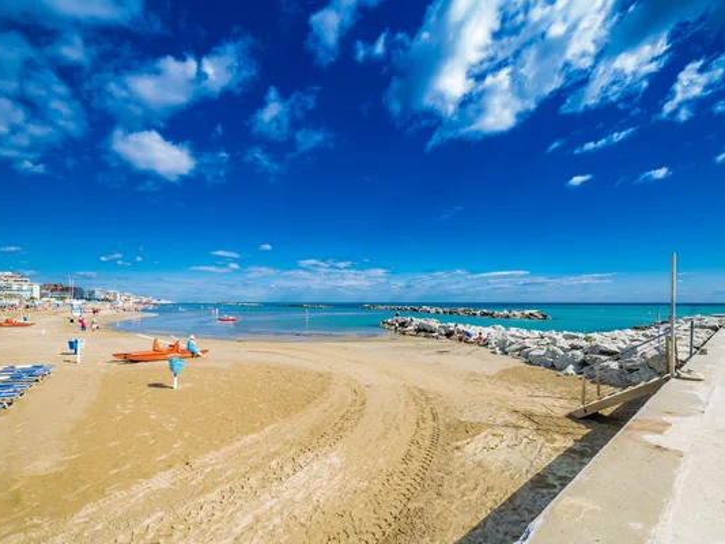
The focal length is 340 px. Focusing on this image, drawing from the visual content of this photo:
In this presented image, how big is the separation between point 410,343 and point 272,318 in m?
41.3

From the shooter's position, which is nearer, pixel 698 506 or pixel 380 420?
pixel 698 506

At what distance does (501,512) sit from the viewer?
5044mm

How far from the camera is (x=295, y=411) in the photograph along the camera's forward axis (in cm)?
973

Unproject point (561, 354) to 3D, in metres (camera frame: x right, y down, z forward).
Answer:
(9.47, 3.99, 15.71)

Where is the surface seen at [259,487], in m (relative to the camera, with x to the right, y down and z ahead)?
(-1.75, 3.70, 5.78)

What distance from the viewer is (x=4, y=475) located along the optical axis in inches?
245

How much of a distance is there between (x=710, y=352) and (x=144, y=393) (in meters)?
18.1

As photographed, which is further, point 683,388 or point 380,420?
point 380,420

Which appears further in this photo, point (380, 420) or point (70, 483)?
point (380, 420)

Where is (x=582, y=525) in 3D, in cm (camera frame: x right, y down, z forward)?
(170, 197, 253)

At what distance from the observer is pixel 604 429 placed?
7.97 m

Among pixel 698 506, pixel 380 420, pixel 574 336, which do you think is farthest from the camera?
pixel 574 336

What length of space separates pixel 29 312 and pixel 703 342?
99.3 m

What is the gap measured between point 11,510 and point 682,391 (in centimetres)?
1162

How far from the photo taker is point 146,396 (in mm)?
10760

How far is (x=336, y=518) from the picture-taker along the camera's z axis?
16.4ft

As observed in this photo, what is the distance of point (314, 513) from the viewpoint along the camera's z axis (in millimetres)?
5112

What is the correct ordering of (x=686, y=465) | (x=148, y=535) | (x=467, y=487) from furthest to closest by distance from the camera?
(x=467, y=487), (x=148, y=535), (x=686, y=465)

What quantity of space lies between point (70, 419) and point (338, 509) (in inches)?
313

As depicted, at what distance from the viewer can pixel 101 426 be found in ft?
27.6

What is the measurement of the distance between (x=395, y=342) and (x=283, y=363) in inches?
521

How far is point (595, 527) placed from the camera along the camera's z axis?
8.30ft
